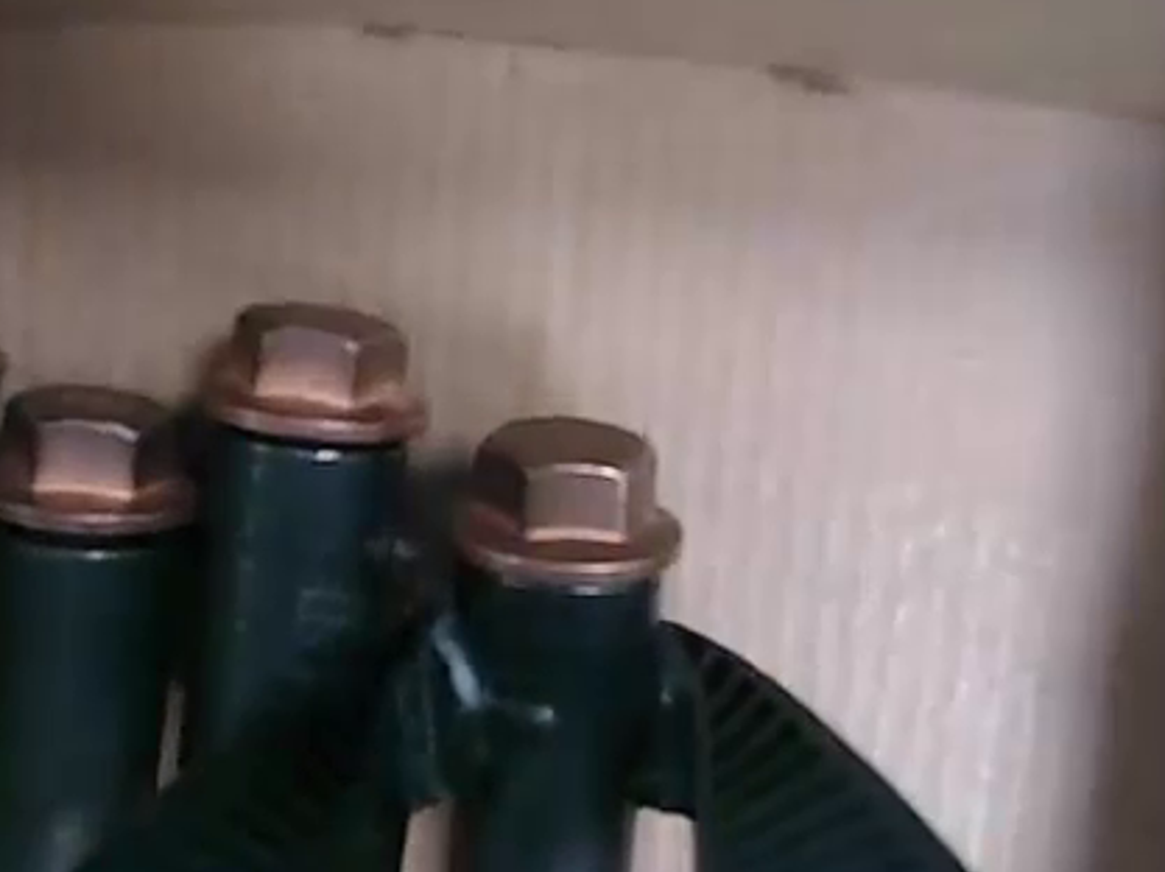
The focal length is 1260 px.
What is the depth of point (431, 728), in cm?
11.3
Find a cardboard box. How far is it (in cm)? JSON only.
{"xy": [979, 202], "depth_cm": 12.3}
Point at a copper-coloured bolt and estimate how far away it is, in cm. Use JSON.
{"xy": [303, 373], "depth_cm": 10.6}
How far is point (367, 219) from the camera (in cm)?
12.2
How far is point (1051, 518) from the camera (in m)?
0.130
